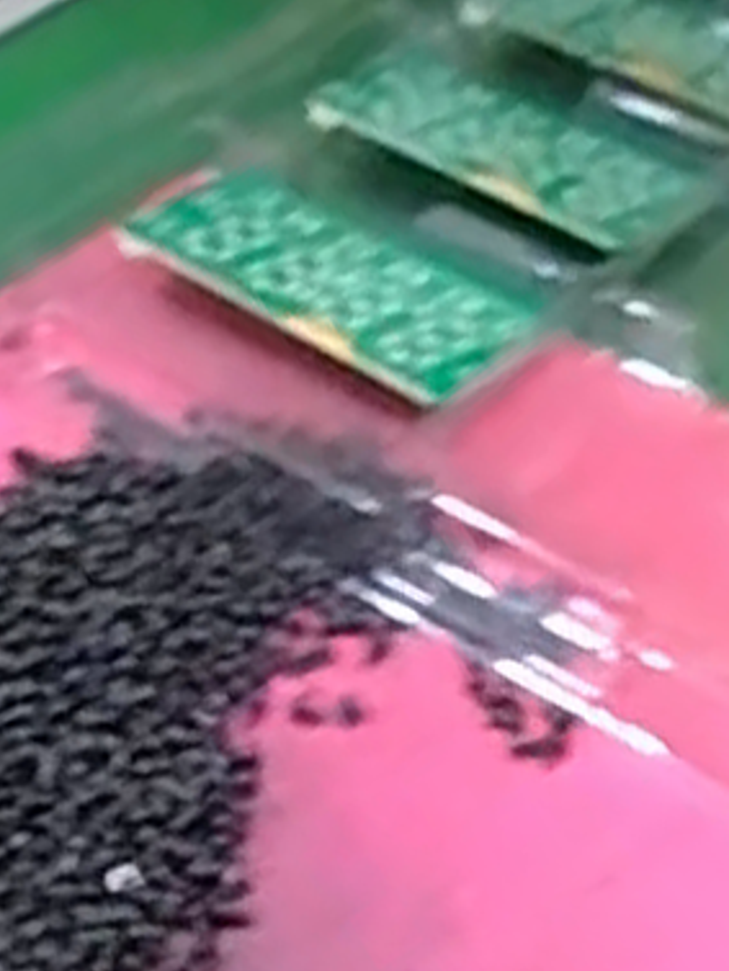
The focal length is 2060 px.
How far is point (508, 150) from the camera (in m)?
0.505
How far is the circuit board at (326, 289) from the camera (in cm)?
46.7
